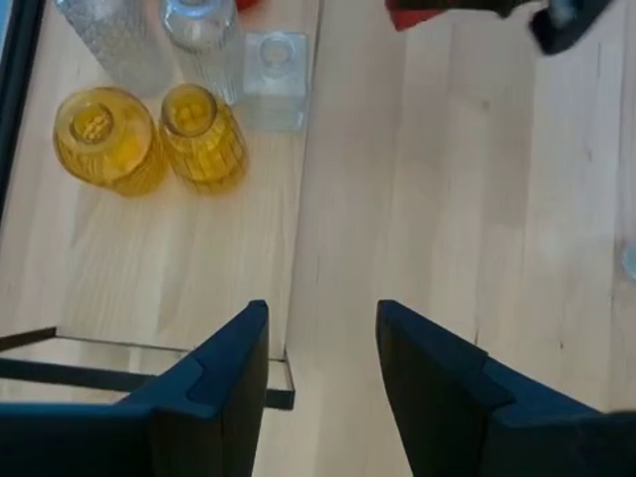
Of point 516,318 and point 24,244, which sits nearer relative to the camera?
point 24,244

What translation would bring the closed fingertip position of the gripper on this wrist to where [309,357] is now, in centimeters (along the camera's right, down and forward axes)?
(-1.0, 9.5, 30.5)

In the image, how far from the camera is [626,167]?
48.4 centimetres

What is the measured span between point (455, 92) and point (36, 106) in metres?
0.430

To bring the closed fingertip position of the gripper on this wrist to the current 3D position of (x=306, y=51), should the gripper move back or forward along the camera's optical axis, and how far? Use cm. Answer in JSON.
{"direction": "forward", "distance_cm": 21.0}

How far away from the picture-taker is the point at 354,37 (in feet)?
1.514

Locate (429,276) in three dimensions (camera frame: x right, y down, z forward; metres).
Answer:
(0.111, 0.038, 0.441)

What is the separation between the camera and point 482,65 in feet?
1.565

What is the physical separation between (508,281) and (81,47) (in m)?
0.494

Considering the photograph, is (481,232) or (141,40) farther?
(481,232)

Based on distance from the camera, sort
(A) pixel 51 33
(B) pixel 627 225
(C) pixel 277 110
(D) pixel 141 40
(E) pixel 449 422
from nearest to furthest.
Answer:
(E) pixel 449 422 → (D) pixel 141 40 → (C) pixel 277 110 → (A) pixel 51 33 → (B) pixel 627 225

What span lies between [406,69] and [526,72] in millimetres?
133

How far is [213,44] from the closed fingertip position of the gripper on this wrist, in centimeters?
23.7

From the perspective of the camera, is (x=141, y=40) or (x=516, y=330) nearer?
(x=141, y=40)

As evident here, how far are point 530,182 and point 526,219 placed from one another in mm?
40

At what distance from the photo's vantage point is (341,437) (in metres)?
0.410

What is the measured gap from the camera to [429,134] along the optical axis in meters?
0.459

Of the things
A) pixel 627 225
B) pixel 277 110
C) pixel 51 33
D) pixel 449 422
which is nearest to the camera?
pixel 449 422

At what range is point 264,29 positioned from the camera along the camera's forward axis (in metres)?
0.405

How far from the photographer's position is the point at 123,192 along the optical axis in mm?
344

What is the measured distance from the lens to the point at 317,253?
429 mm

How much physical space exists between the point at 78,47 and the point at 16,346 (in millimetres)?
303

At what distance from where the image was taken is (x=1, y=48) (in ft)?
1.299

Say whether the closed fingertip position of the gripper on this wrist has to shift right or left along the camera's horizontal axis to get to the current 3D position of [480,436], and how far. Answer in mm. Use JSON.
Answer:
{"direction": "right", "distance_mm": 22}

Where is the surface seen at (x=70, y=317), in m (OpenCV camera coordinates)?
(-0.209, 0.067, 0.344)

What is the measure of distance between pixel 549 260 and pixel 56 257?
492 millimetres

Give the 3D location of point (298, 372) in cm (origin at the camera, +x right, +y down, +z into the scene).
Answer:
(-1.9, 13.0, 41.2)
